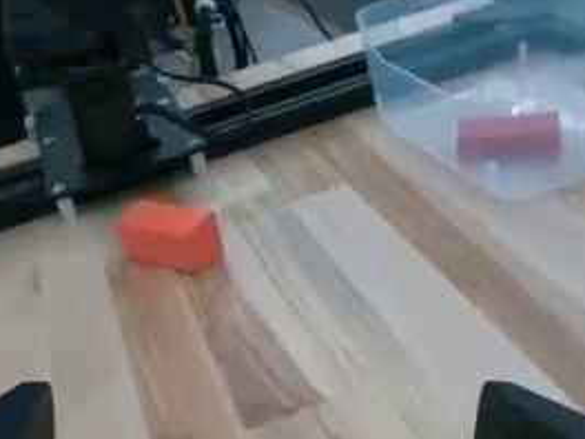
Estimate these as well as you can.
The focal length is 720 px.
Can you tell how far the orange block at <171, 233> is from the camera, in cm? About 43.4 centimetres.
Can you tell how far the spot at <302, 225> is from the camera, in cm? About 46.9 centimetres.
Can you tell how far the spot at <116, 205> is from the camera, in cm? About 53.9 centimetres.
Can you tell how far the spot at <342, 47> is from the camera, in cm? About 71.6 centimetres.
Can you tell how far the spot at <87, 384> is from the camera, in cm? About 36.7 centimetres.
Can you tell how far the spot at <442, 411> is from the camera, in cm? About 31.5 centimetres.
